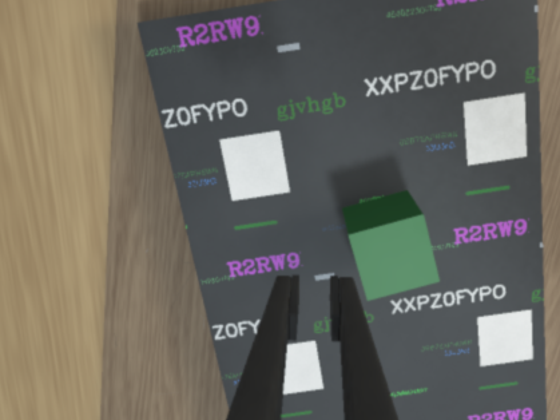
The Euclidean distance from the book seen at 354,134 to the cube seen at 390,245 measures two inches.
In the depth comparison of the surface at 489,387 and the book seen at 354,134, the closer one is the book seen at 354,134.
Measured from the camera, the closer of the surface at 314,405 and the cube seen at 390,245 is the cube seen at 390,245.
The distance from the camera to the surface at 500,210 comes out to nine inches.
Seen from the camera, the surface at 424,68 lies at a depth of eight inches.
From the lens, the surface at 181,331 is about eleven inches away.
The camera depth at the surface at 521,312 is ten inches.
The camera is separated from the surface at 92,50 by nine inches.
